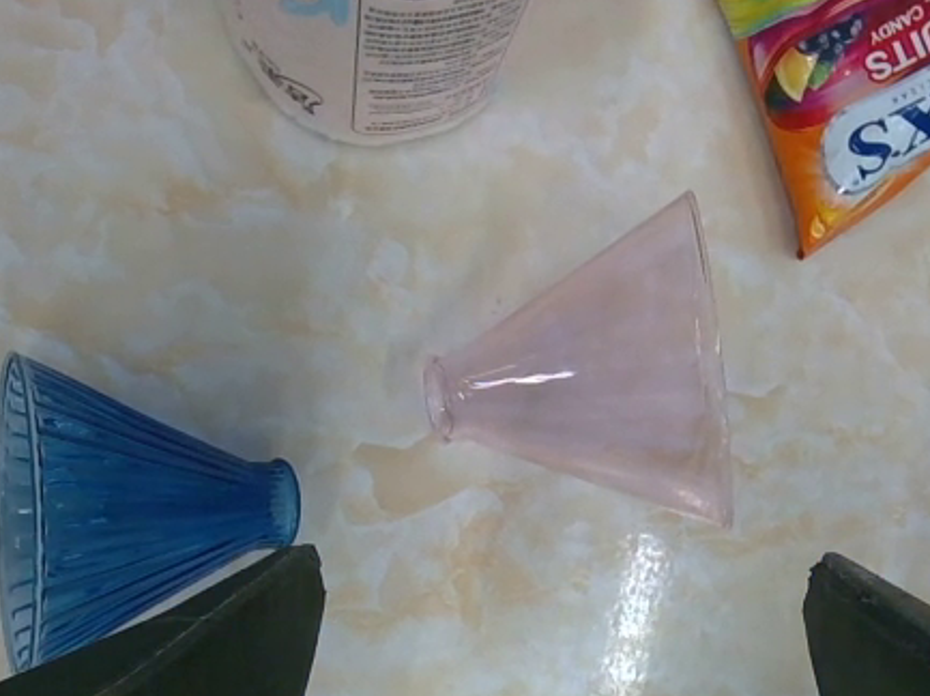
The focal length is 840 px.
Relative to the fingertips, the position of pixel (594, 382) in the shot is higher.
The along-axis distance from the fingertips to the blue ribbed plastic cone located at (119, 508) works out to 5.7 centimeters.
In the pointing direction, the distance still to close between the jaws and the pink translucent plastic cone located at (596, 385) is 15.7 centimeters.
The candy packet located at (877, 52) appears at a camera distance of 30.7 centimeters.
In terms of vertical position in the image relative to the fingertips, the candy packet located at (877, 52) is further up.
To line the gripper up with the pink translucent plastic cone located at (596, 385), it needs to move 1.5 centimeters right.
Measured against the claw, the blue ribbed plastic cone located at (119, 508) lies left.
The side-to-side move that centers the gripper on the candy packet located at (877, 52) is 11.7 centimeters right.
